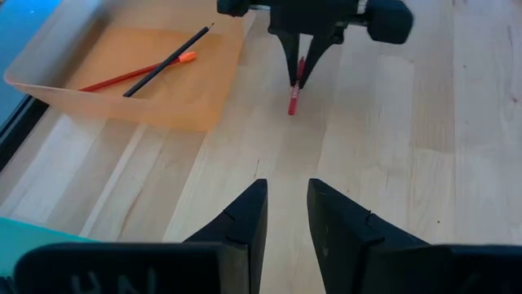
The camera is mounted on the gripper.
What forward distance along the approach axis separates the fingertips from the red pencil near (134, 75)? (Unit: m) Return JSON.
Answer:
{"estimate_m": 0.293}
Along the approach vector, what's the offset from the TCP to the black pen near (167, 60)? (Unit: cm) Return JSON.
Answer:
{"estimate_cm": 29.9}
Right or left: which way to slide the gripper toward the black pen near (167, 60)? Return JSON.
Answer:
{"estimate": "left"}
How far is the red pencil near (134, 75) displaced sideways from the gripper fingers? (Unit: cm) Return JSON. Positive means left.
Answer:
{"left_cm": 19.6}
